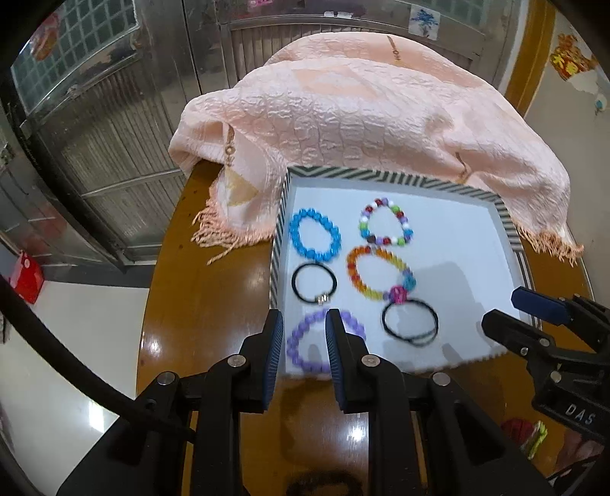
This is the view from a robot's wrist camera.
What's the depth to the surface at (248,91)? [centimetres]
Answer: 22.6 cm or so.
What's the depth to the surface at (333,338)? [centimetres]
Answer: 10.0 cm or so.
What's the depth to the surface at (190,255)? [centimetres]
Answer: 25.9 cm or so.
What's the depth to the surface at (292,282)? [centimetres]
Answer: 23.5 cm or so.
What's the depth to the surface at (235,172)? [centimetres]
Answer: 23.3 cm or so.
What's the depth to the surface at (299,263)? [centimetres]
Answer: 24.7 cm or so.
